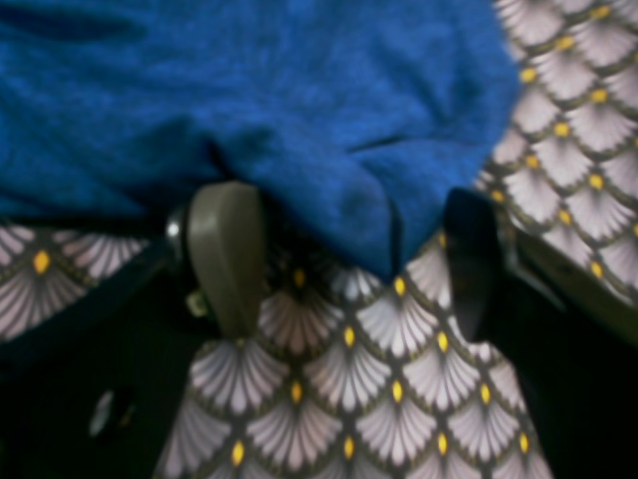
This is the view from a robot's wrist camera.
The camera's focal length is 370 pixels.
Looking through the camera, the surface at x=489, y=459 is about 142mm away.
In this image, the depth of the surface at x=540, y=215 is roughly 146mm.
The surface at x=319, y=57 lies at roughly 114mm from the camera.
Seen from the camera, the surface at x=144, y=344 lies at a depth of 74mm.
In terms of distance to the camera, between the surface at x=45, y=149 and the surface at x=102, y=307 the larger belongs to the surface at x=45, y=149.
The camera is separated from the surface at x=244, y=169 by 100mm.
